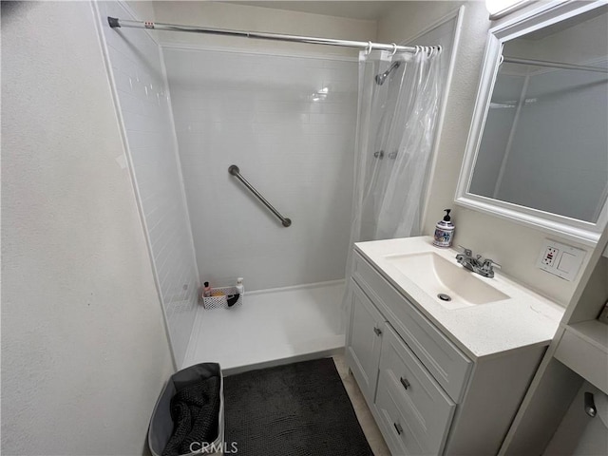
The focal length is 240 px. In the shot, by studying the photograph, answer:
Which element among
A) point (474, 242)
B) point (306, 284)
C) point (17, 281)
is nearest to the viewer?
point (17, 281)

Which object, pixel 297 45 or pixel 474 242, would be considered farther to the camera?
pixel 297 45

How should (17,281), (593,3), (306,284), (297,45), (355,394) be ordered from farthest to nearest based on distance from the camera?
(306,284) → (297,45) → (355,394) → (593,3) → (17,281)

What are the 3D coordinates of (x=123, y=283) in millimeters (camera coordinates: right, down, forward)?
(-659, 203, 875)

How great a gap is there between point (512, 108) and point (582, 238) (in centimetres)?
55

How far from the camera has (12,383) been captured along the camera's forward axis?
1.45 ft

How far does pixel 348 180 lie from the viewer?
6.93 feet

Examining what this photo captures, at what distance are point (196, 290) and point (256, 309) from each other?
53 centimetres

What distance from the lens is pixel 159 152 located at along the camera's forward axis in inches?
54.3

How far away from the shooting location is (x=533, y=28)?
86cm

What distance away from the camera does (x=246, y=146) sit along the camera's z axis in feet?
5.98

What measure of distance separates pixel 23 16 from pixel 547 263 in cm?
164

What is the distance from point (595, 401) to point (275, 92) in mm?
2097

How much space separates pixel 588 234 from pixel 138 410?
1682mm

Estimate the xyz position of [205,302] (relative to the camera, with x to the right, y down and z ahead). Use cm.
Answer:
(-82, 62, 200)

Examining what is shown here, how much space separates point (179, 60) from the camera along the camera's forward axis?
1571 mm

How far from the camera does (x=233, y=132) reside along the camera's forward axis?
69.8 inches

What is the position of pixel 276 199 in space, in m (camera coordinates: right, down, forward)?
(-0.23, -0.24, 2.01)

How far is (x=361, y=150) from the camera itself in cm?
143

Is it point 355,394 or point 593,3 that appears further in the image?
point 355,394

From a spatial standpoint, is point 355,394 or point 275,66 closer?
point 355,394

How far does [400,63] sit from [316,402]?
1934mm

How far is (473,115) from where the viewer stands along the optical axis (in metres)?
1.08
